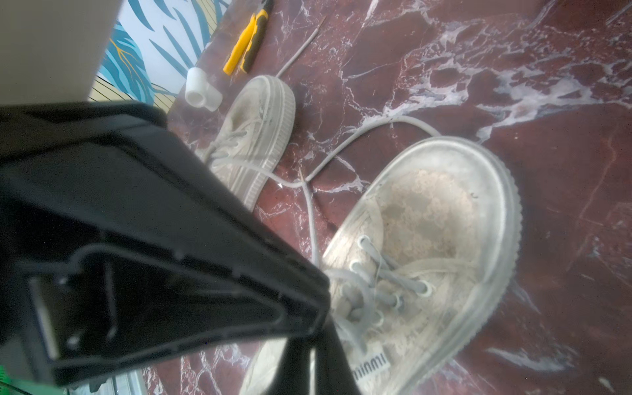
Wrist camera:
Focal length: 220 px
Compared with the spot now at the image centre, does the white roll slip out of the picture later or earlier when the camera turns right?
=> Earlier.
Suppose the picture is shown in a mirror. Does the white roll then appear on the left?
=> No.
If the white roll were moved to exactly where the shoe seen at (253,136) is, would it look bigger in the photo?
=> Yes.
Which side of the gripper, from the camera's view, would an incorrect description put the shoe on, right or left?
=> Right.
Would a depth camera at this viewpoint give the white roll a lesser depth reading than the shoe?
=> No.
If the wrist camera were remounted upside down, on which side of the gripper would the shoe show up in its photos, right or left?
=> Right.
